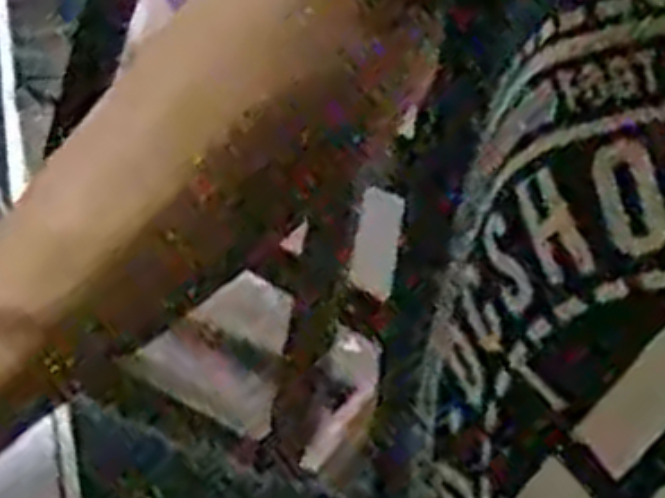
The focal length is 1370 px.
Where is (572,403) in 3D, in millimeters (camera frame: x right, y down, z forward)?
(47, 31, 287)

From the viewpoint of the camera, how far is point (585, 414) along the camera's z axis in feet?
0.936

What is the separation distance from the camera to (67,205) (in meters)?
0.372

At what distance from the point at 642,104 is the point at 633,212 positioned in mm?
21

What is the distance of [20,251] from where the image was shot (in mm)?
362

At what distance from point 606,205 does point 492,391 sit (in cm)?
5.3

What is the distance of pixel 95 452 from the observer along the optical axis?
0.345m

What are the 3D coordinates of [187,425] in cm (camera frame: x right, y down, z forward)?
(-3.7, 4.5, 35.0)

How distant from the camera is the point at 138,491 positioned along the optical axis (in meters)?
0.344

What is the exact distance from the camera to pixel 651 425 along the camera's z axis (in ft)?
0.904

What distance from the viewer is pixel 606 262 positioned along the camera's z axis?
10.83 inches

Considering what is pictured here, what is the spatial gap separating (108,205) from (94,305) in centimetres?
3.1

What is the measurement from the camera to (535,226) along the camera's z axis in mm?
284

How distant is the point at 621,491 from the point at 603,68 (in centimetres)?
8.3

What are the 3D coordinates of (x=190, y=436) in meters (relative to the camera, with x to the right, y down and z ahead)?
(-0.036, 0.048, 0.349)

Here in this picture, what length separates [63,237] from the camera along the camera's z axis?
14.29 inches
